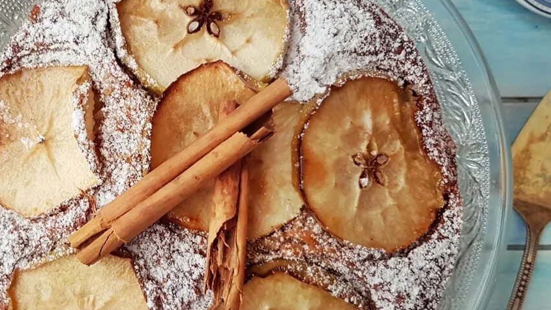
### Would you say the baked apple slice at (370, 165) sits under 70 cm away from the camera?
yes

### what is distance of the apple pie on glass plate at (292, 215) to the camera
roughly 41.7 cm

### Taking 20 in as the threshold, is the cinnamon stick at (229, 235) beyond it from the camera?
no

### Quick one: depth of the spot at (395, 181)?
roughly 41.6 cm

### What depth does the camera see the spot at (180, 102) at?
roughly 41.8 cm

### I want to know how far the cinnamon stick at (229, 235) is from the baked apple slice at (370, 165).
roughly 6.8 cm

